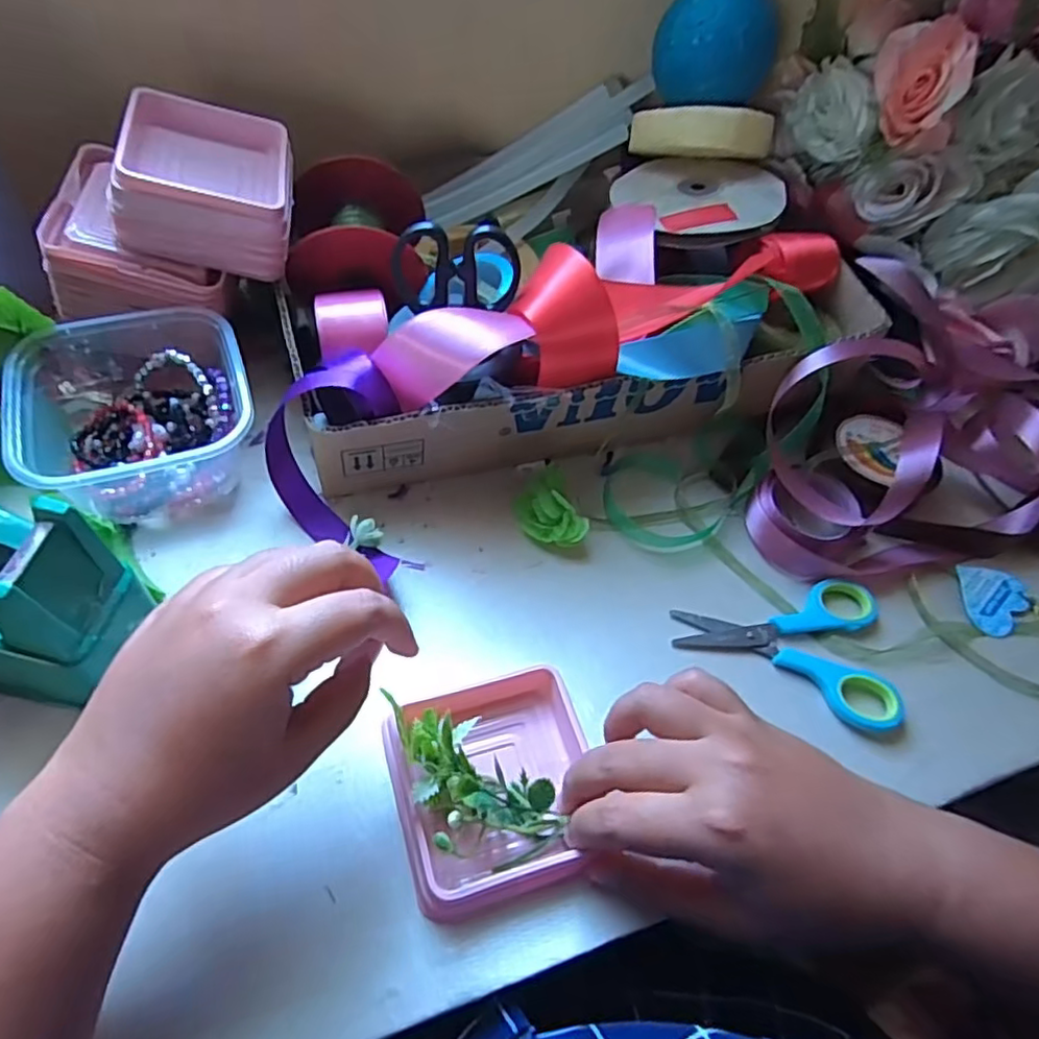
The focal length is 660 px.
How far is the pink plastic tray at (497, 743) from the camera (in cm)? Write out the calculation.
Edges: (463, 689), (523, 894)
Physical size ≈ 9.8 cm
Size in pixels = √((523 - 463)² + (894 - 689)²) = 214 px
Depth = focal length × physical size / size in pixels = 660 × 9.8 / 214 = 30.2 cm
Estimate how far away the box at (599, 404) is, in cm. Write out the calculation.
Edges: (316, 479), (887, 313)
Physical size ≈ 37.1 cm
Size in pixels = √((887 - 316)² + (479 - 313)²) = 595 px
Depth = focal length × physical size / size in pixels = 660 × 37.1 / 595 = 41.2 cm
